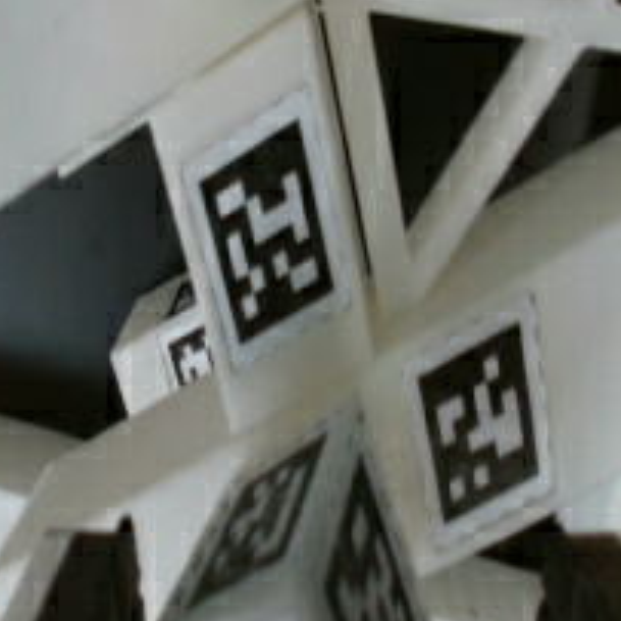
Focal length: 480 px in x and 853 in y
The point at 151,227 sits 19 centimetres from the camera.
Seen from the camera, the point at 7,209 lies further off than the point at 607,252 by about 10 centimetres.
From the lens, the point at 576,249 is about 9 centimetres away.
Looking at the point at 579,105 and the point at 209,249, the camera sits closer to the point at 209,249.
The segment joining the point at 56,549 and the point at 579,105 has a length of 19 centimetres.
Between the point at 151,227 and the point at 607,252, the distance is 16 centimetres.
The point at 56,549 is at a depth of 7 centimetres.
